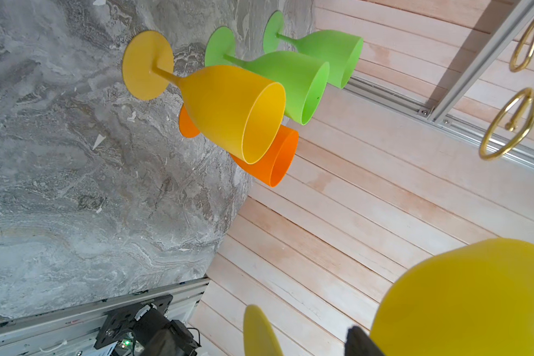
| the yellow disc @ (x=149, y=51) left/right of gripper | left |
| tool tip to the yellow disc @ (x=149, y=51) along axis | 27.8 cm |
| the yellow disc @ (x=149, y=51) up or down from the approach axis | up |
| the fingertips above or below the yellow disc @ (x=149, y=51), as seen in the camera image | below |
